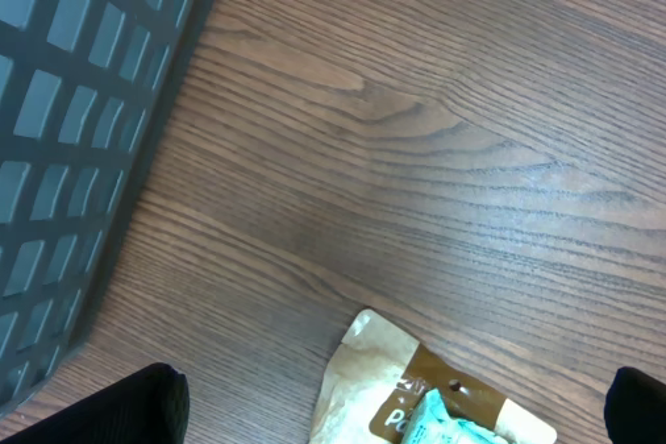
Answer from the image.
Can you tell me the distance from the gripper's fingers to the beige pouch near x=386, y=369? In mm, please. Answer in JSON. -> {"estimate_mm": 179}
